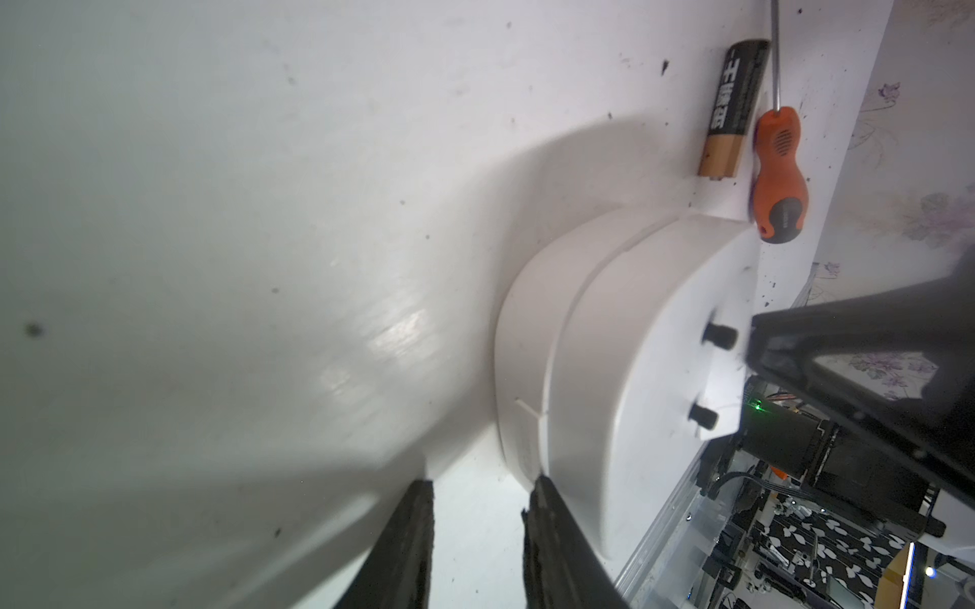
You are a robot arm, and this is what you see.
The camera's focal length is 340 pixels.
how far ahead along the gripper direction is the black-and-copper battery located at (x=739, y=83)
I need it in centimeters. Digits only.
9.7
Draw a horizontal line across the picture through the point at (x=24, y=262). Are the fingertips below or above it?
below
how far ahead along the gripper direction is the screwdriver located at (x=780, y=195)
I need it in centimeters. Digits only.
14.3
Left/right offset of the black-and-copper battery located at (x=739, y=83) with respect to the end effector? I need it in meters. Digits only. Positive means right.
+0.103
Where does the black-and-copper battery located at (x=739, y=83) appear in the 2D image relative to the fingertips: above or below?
above
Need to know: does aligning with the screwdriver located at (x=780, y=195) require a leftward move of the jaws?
no
